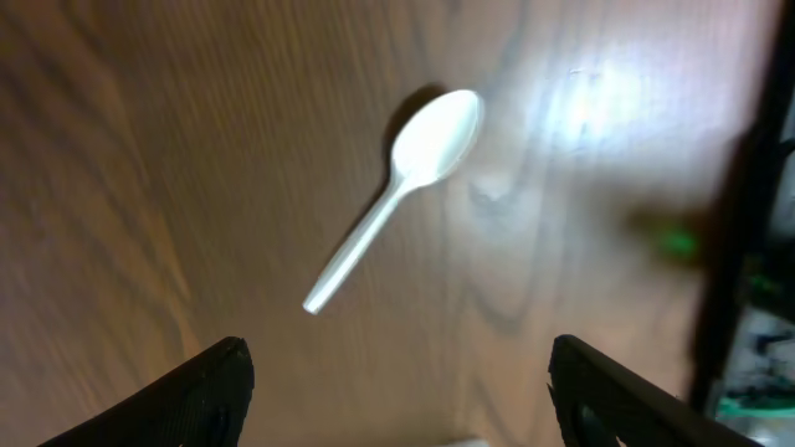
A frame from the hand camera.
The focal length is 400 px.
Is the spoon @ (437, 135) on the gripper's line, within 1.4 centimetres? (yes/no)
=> No
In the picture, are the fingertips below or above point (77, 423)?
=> Above
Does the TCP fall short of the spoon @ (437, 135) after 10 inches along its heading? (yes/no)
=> No
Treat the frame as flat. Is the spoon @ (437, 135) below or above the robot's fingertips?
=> Above
